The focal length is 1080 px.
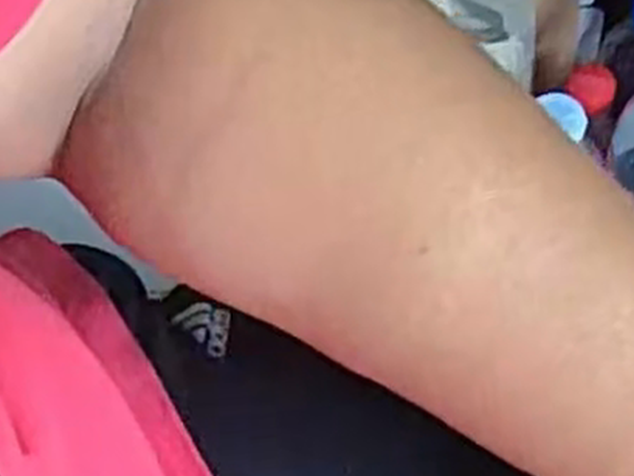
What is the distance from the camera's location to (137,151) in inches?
8.94

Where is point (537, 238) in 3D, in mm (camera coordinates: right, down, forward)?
(44, 0, 212)

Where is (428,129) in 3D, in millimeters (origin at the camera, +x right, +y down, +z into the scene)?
(22, -21, 212)

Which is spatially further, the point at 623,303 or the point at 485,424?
the point at 485,424

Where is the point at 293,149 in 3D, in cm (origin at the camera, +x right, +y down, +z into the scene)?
(-0.5, -1.8, 21.5)

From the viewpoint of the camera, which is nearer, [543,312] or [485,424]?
[543,312]

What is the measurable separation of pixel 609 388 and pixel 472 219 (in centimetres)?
4.3

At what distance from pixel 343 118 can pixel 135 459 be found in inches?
3.92

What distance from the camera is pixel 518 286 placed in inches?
8.38

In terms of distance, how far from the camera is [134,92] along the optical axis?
0.22 m

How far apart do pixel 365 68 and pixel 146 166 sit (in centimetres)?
5.1

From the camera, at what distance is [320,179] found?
0.21 metres

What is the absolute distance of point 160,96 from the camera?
0.726 feet

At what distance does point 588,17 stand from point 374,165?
52.0 centimetres

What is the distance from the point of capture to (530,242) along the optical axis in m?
0.21

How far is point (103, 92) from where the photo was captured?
0.23 metres

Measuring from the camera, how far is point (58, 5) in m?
0.20

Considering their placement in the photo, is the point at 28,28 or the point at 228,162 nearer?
the point at 28,28

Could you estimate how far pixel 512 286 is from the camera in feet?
0.70
